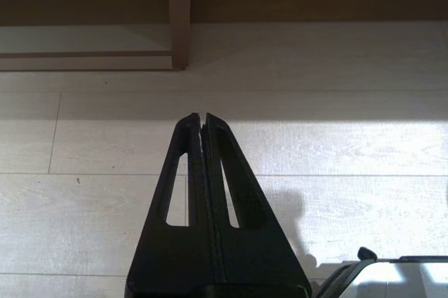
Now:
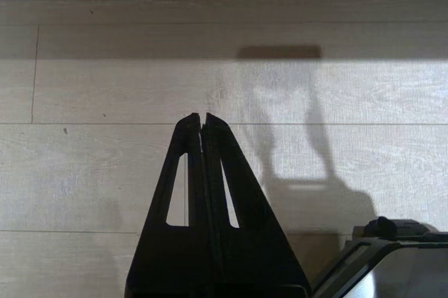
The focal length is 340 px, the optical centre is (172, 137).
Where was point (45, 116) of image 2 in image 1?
[60, 167]
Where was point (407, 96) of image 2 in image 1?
[380, 151]
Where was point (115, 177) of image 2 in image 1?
[121, 222]
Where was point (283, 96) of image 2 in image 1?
[271, 151]
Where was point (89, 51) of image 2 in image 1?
[102, 113]
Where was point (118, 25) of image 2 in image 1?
[128, 93]
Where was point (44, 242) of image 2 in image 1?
[51, 286]
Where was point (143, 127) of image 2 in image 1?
[148, 177]
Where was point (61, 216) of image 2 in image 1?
[68, 260]
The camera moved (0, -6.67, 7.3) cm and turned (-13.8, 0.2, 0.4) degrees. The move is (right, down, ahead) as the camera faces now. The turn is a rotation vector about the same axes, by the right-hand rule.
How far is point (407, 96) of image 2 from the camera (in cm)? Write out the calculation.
Match in image 1: (380, 151)
Lens distortion: small
Corrected for the turn = (380, 151) rotated by (13.8, -0.2, -0.4) degrees = (382, 67)
Shift in y = 67 - 96 = -29 px
Pixels from centre = 67 - 137 = -70 px
Depth = (focal length * move down - pixels from centre * move ahead) / shift = (340 * (-6.67) - (-70) * 7.3) / (-29) = (-2267.8 - (-511)) / (-29) = -1756.8 / (-29) = 60.6 cm
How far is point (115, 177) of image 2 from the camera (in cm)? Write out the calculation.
Match in image 1: (121, 222)
Lens distortion: small
Corrected for the turn = (121, 222) rotated by (13.8, -0.2, -0.4) degrees = (122, 139)
Shift in y = 139 - 177 = -38 px
Pixels from centre = 139 - 137 = 2 px
Depth = (focal length * move down - pixels from centre * move ahead) / shift = (340 * (-6.67) - 2 * 7.3) / (-38) = (-2267.8 - 14.6) / (-38) = -2282.4 / (-38) = 60.1 cm
